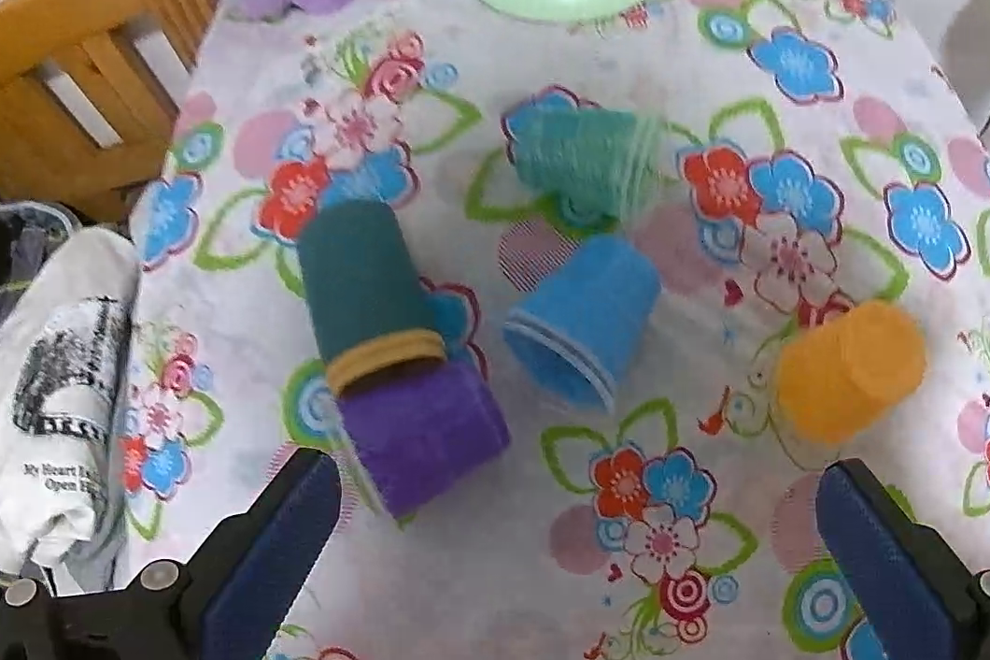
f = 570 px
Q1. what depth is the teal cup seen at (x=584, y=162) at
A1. About 322 mm.

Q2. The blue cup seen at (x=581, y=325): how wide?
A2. Approximately 62 mm.

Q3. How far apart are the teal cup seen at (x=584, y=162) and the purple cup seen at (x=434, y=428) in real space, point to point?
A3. Just about 167 mm.

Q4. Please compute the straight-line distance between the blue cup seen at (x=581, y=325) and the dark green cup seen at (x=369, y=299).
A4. Just about 111 mm.

